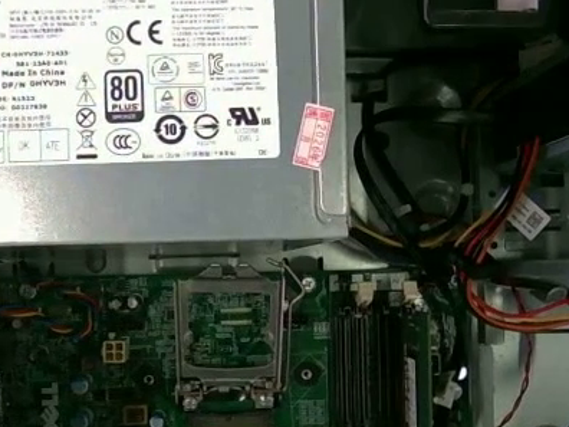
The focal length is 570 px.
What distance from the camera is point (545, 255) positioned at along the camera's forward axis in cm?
29.2

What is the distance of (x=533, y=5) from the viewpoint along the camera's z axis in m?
0.15

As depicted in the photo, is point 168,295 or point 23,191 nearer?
point 23,191

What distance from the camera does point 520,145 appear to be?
0.845 feet

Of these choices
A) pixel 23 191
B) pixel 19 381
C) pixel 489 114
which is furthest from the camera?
pixel 489 114

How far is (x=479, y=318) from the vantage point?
25.5 cm

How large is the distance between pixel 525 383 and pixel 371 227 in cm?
11.0

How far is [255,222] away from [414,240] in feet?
0.51

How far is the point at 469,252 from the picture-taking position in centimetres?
24.7

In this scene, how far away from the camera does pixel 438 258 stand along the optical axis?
10.67 inches

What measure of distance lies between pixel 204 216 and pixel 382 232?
163 millimetres

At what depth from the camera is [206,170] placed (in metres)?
0.13

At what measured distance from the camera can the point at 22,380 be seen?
0.25 meters

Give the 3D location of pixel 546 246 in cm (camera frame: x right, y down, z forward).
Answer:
(13.1, 1.7, 29.3)

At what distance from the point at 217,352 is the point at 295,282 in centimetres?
5.0

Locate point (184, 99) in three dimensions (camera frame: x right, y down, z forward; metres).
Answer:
(-0.023, -0.026, 0.132)

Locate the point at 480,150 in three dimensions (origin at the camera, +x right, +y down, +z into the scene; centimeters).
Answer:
(9.6, -3.0, 28.9)

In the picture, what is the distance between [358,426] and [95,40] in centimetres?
21.2

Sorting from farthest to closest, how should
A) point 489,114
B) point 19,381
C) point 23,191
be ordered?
point 489,114 > point 19,381 > point 23,191

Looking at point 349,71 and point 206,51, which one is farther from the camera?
point 349,71

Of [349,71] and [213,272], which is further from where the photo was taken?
[349,71]

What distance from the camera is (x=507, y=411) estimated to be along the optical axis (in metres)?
0.28
